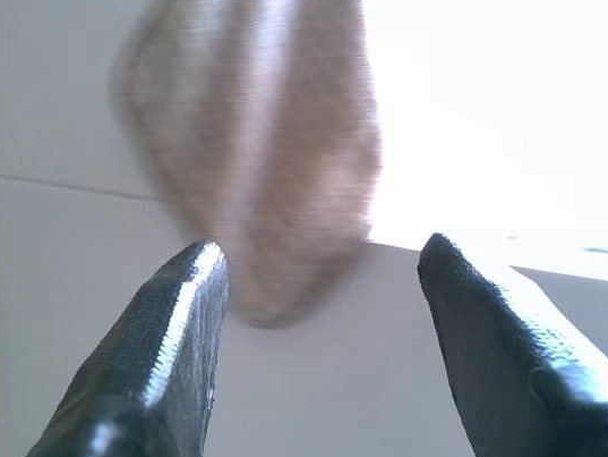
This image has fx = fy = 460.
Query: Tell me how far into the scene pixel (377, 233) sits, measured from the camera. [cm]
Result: 27.6 centimetres
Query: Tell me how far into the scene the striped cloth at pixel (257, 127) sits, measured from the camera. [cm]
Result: 29.2 centimetres
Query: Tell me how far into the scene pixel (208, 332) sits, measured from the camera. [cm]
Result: 8.1 centimetres
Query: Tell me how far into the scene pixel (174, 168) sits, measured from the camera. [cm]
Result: 32.0 centimetres
